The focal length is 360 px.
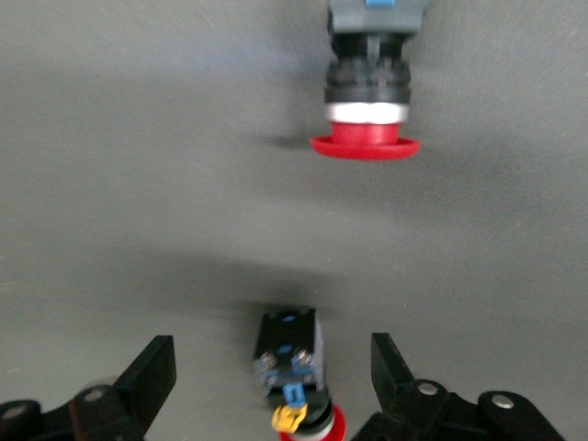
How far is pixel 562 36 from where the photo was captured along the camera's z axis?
5.23 inches

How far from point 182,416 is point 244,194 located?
0.552 feet

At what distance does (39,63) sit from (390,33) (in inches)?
5.62

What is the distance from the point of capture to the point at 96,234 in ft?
0.60

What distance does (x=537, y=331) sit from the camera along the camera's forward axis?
19.0 cm

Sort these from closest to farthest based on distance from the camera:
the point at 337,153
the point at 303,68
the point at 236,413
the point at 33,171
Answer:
1. the point at 337,153
2. the point at 303,68
3. the point at 33,171
4. the point at 236,413

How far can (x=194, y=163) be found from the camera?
0.533ft

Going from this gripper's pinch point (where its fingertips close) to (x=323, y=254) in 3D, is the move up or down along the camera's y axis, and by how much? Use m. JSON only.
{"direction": "up", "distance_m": 0.047}

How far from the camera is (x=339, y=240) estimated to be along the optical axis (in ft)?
0.57

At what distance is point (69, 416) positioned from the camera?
4.04 inches

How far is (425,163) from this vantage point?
0.16m

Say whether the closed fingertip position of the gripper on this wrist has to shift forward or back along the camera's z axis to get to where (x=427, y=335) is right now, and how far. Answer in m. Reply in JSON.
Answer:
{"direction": "forward", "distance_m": 0.032}

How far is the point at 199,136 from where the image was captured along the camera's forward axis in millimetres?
157

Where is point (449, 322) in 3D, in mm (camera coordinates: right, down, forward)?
(83, 53, 191)

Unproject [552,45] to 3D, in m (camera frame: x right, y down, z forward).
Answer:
(0.097, -0.068, 0.134)

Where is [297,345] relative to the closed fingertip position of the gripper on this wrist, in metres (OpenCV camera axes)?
(0.011, -0.004, 0.005)

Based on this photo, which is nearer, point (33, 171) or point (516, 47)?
point (516, 47)

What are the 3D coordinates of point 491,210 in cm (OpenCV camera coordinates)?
(9.0, -0.6, 16.3)

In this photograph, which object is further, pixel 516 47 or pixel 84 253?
pixel 84 253

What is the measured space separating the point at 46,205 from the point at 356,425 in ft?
0.73

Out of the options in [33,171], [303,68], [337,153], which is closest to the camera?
[337,153]

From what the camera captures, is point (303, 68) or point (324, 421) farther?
point (324, 421)

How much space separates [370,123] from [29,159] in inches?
6.21

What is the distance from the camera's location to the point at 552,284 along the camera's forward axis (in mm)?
178

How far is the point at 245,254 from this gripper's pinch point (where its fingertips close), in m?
0.05

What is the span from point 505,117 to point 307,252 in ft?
0.34

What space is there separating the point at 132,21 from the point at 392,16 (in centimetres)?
10.1
